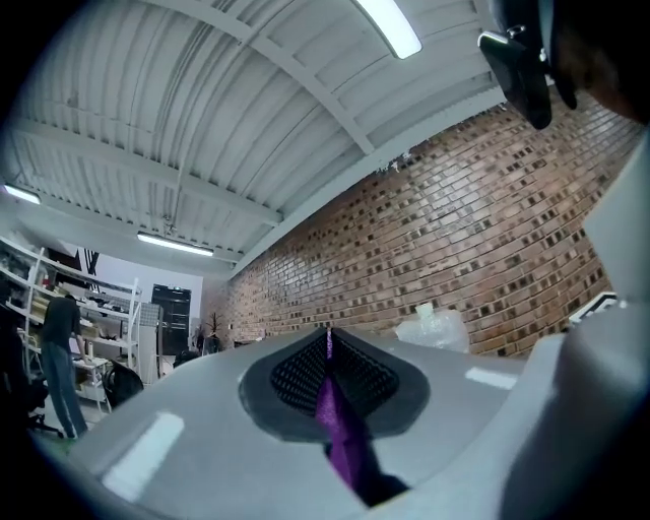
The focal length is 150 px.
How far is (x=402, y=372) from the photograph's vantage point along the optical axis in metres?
0.05

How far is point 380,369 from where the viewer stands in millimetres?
58

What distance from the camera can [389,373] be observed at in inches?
2.11

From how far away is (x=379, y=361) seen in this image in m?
0.06

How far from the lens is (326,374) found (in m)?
0.09

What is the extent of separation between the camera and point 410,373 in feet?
0.16

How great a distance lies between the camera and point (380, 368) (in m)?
0.06
